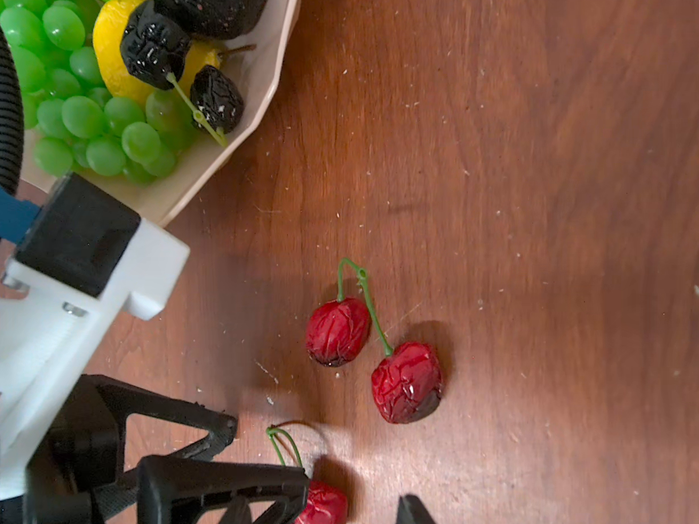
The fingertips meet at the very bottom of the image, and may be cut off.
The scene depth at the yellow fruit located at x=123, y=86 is 19.3 centimeters.
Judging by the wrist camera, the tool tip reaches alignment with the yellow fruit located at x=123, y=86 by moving up.
